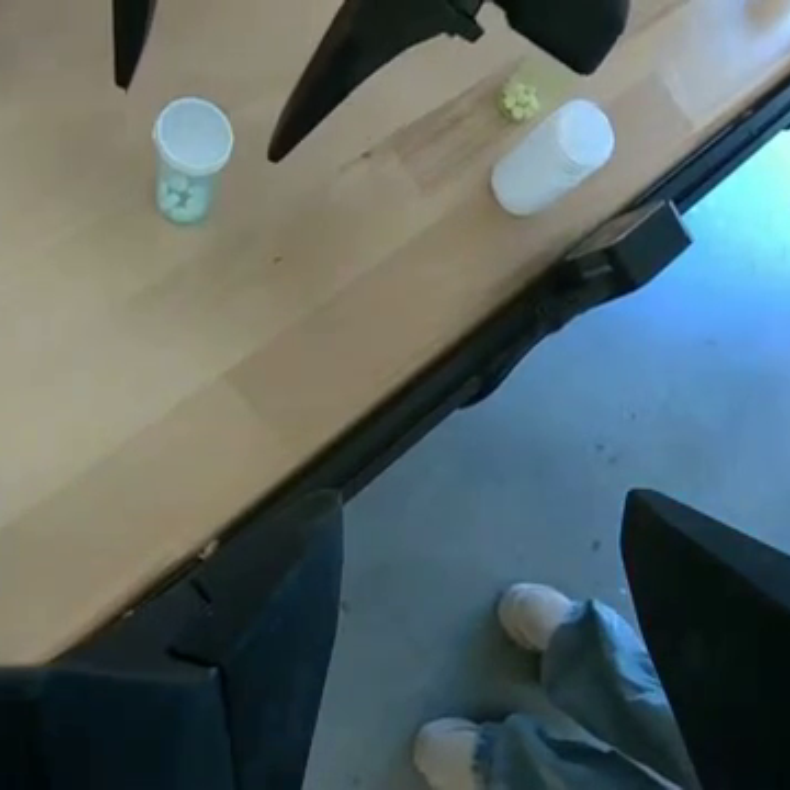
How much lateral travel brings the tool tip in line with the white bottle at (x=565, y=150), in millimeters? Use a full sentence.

The left/right gap between the gripper fingers and the white bottle at (x=565, y=150) measures 56 mm to the right.

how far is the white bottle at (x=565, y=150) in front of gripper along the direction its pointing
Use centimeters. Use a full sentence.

The forward distance from the fingertips along the gripper's pointing direction to the white bottle at (x=565, y=150) is 23.5 cm.

